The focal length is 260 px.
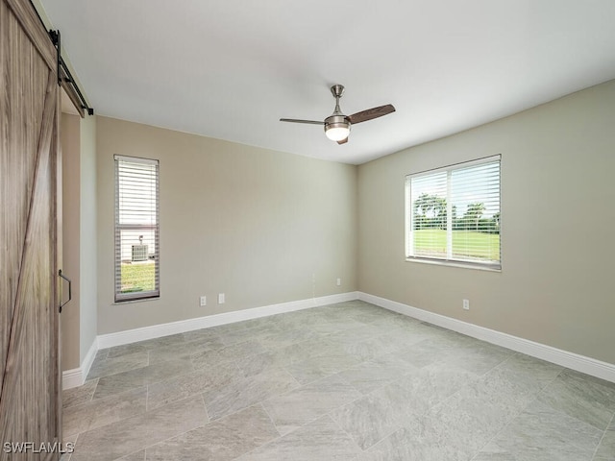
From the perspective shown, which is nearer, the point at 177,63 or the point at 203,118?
the point at 177,63

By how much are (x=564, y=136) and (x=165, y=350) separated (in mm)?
4784

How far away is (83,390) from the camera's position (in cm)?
220

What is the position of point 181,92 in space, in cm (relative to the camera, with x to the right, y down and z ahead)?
(-122, -134, 252)

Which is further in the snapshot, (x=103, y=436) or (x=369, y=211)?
(x=369, y=211)

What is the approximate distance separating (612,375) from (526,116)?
2.62 m

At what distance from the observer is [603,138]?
2.37 meters

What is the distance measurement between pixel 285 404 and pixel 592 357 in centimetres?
286

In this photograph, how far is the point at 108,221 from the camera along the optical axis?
3031 mm

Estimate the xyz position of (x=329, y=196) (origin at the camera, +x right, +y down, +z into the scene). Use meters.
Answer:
(0.41, -0.64, 4.89)

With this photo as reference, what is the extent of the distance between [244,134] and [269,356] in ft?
9.29

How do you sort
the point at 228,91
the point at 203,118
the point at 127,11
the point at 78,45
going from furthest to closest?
the point at 203,118, the point at 228,91, the point at 78,45, the point at 127,11

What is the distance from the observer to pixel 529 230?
284cm

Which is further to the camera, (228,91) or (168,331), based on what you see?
(168,331)

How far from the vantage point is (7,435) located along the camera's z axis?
1010mm

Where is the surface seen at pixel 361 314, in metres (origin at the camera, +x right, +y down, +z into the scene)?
(0.88, 1.37, 4.23)

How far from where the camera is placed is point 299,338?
3285 millimetres

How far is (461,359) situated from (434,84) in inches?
109

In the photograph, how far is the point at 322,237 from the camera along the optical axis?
481cm

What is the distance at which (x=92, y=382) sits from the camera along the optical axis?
2.30 m

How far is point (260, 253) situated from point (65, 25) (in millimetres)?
3082

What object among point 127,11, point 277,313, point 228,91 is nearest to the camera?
point 127,11

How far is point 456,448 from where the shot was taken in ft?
5.30
